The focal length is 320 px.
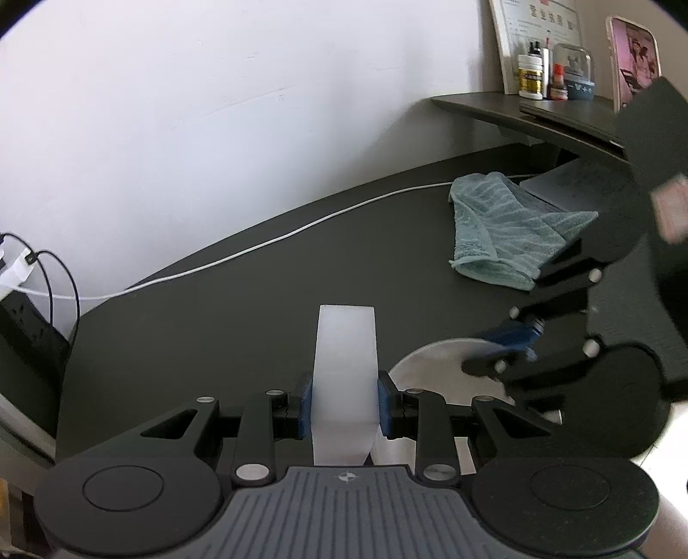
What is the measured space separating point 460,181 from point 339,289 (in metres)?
0.287

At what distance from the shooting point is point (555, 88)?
17.04 inches

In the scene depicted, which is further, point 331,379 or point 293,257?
point 293,257

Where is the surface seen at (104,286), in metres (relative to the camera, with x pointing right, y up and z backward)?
(-0.403, 0.023, -0.415)

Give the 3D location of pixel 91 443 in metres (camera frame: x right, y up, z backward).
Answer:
(-0.278, -0.156, -0.235)

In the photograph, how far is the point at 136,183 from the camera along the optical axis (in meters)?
0.362

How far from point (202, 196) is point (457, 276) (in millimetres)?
370

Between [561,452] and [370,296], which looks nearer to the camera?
[561,452]

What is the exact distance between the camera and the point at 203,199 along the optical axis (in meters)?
0.426

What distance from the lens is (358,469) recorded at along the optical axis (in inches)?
2.41

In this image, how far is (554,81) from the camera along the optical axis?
426 mm

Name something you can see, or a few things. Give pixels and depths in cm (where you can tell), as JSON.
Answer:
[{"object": "dark worktop", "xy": [241, 318], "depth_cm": 33.5}, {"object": "sponge block", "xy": [345, 366], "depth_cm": 14.5}, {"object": "white cable", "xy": [259, 246]}]

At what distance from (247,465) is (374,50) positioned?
0.546 meters

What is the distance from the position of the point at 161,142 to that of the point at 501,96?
576 millimetres

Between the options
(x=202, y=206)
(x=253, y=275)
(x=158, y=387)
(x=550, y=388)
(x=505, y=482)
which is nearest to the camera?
(x=505, y=482)

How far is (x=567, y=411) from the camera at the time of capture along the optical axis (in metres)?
0.101

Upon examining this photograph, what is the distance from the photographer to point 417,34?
1.282 feet

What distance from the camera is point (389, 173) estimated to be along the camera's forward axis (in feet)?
1.767
